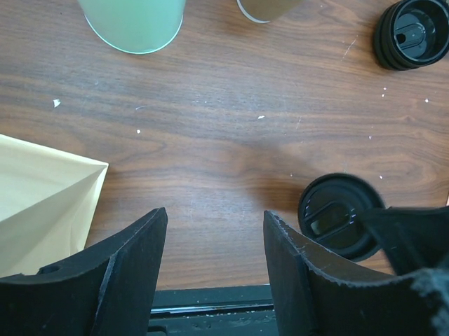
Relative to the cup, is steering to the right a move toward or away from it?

away from

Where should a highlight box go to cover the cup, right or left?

left

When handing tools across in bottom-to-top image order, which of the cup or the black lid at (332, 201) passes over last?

the cup

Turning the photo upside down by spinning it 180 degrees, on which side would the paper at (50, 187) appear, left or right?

right

